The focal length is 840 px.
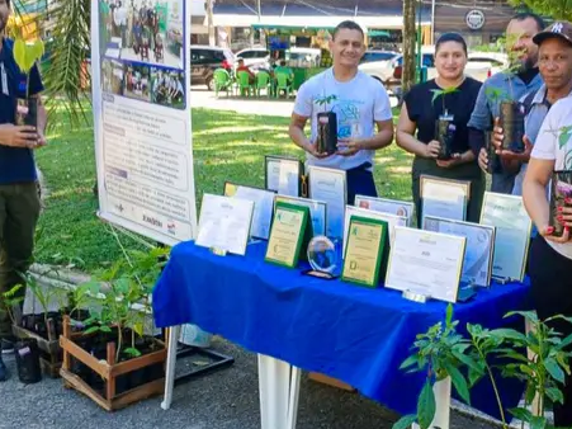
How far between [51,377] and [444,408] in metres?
2.52

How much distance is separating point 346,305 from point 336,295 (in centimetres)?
6

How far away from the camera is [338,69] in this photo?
4523 millimetres

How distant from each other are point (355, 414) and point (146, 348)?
3.83 ft

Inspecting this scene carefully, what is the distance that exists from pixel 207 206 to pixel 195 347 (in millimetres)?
1299

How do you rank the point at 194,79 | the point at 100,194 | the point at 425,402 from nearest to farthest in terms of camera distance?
1. the point at 425,402
2. the point at 100,194
3. the point at 194,79

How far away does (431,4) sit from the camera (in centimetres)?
3958

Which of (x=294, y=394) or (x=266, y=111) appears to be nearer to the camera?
(x=294, y=394)

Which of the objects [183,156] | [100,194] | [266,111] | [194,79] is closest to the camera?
[183,156]

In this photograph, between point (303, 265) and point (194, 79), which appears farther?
point (194, 79)

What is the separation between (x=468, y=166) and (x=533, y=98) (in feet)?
2.10

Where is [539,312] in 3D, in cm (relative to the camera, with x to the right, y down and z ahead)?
(89, 35, 286)

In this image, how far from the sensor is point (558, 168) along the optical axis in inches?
108

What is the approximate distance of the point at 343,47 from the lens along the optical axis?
14.3 feet

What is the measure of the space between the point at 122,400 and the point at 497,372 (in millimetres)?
1983

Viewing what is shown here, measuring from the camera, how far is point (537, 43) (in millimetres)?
3404

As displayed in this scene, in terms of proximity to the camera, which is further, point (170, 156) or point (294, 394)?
point (170, 156)

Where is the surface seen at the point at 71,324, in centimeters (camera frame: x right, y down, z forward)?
(-113, 58, 459)

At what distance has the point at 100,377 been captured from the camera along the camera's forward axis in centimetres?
437

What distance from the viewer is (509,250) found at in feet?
10.3

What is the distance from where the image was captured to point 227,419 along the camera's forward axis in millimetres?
4032

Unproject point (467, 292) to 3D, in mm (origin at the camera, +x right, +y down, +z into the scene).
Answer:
(655, 283, 2974)

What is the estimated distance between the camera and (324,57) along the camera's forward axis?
29246 millimetres
